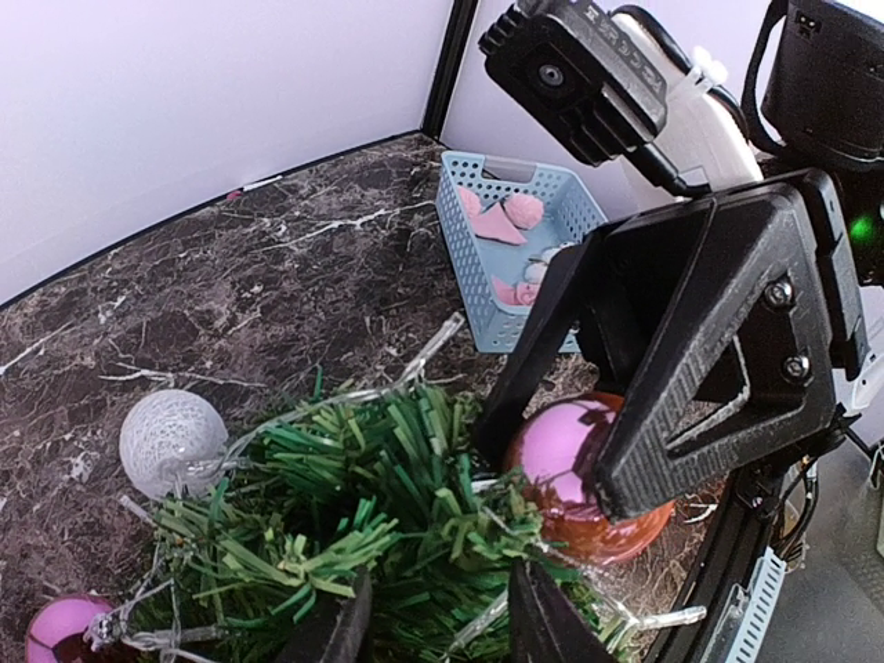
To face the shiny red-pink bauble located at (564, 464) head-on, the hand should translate 2.9 cm to the right and 1.6 cm up.
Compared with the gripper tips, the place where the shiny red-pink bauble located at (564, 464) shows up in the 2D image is higher.
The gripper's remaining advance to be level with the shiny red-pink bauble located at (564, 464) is 2.2 cm.
